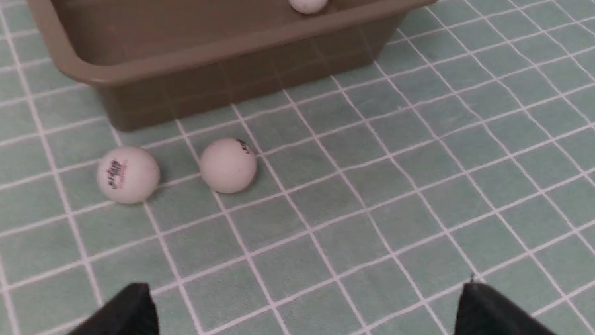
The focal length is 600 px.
Prompt: Suppose the white table tennis ball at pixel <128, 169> gets nudged to the left in the picture; would it end up more centred?
Response: no

Prompt: Moving the white table tennis ball away from the photo's centre by pushing: which side is the pusher on, right or left?
Response: right

Prompt: Would the box at pixel <172, 28> have to move rightward in the picture to reach its centre?
Response: yes

